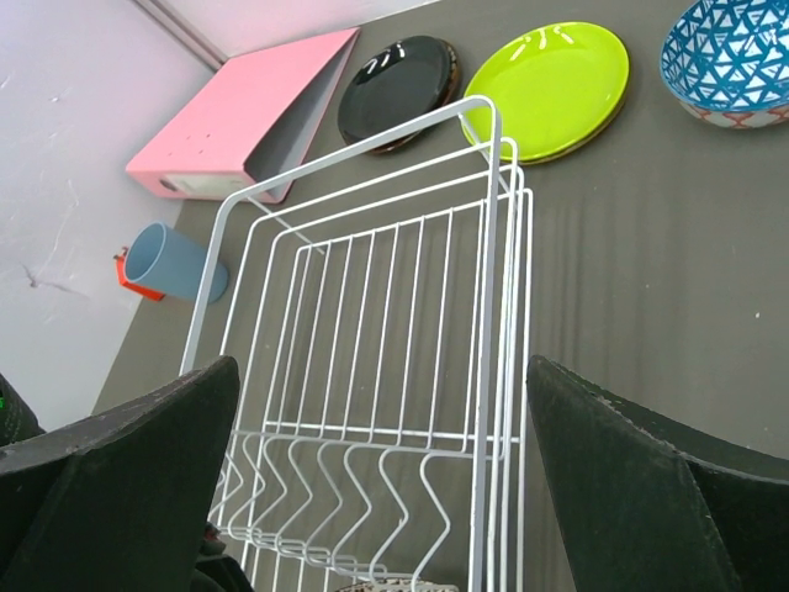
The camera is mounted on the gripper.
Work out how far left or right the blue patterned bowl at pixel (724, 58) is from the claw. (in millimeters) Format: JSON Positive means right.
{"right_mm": 255}
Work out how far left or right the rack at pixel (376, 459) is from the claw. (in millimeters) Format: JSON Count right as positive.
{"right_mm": -11}
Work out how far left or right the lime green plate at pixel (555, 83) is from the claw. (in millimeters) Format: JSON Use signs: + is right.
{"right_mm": 155}
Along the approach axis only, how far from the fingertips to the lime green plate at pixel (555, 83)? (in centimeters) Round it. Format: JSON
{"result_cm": 36}
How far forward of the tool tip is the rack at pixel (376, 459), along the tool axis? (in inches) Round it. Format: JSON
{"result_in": 3}
